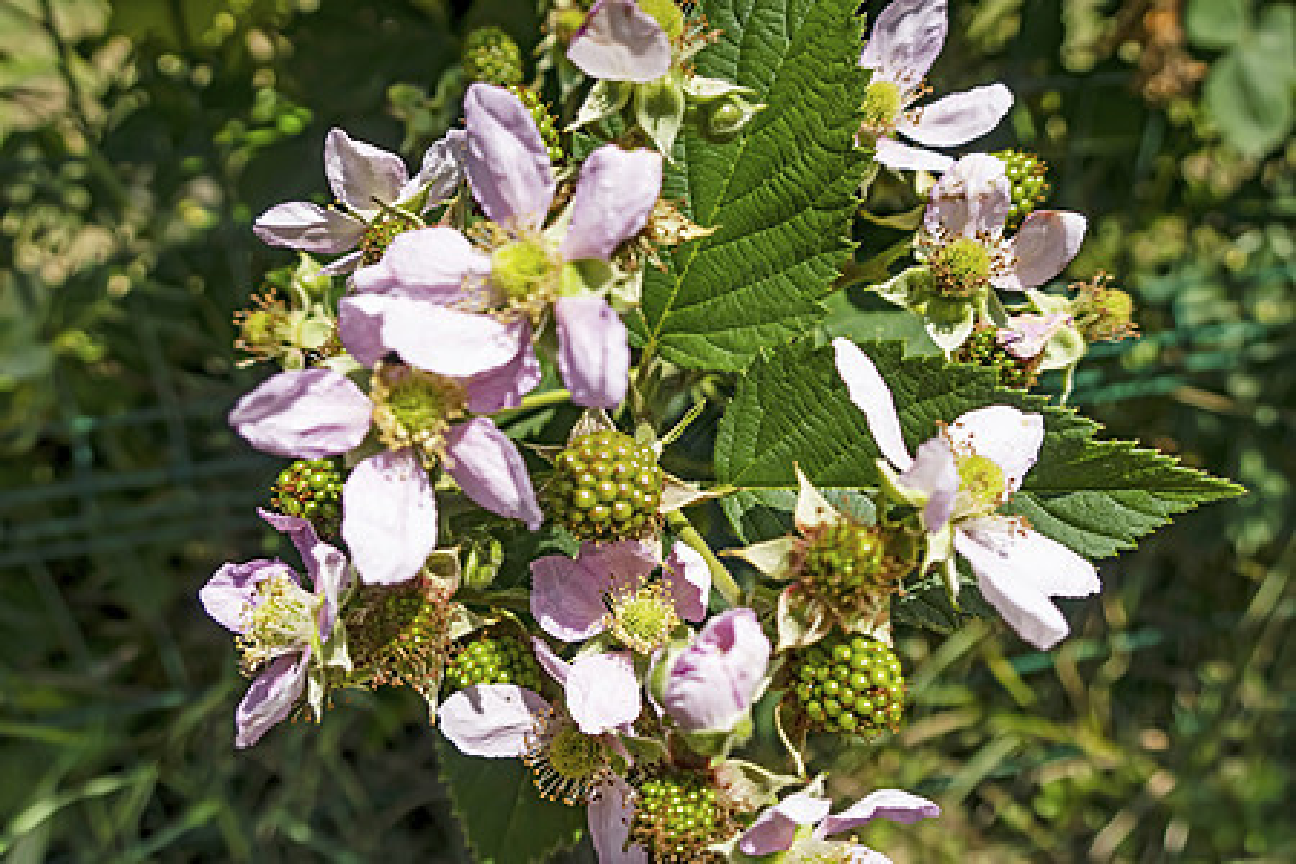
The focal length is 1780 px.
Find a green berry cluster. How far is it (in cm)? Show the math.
Pixel: (606, 488)
Endpoints: (545, 496), (663, 479)
Size in the image = √((663 - 545)² + (496 - 479)²) = 119 px
Real size ≈ 1.2 cm
Distance from the camera = focal length × real size / size in the image = 1780 × 1.2 / 119 = 17.9 cm
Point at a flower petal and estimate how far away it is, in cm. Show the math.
Pixel: (505, 159)
Endpoints: (479, 82), (528, 228)
Size in the image = √((528 - 479)² + (228 - 82)²) = 154 px
Real size ≈ 1.6 cm
Distance from the camera = focal length × real size / size in the image = 1780 × 1.6 / 154 = 18.5 cm
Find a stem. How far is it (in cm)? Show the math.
Pixel: (707, 557)
Endpoints: (672, 511), (741, 603)
Size in the image = √((741 - 672)² + (603 - 511)²) = 115 px
Real size ≈ 1.2 cm
Distance from the camera = focal length × real size / size in the image = 1780 × 1.2 / 115 = 18.6 cm
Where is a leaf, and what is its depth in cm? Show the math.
Pixel: (934, 396)
Endpoints: (727, 413), (1239, 493)
Size in the image = √((1239 - 727)² + (493 - 413)²) = 518 px
Real size ≈ 5.8 cm
Distance from the camera = focal length × real size / size in the image = 1780 × 5.8 / 518 = 19.9 cm
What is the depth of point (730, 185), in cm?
20.7
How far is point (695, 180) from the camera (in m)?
0.21
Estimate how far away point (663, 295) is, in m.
0.21
